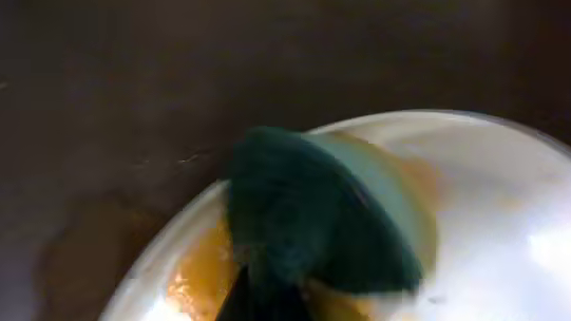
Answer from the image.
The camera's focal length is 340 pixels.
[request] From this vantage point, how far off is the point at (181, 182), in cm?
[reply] 10.1
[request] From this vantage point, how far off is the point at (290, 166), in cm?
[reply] 9.5
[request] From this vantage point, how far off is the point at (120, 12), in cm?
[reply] 9.6
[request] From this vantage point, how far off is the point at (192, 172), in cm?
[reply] 10.2
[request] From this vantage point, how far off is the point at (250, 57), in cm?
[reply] 10.4
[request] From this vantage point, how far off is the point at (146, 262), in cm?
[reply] 9.9
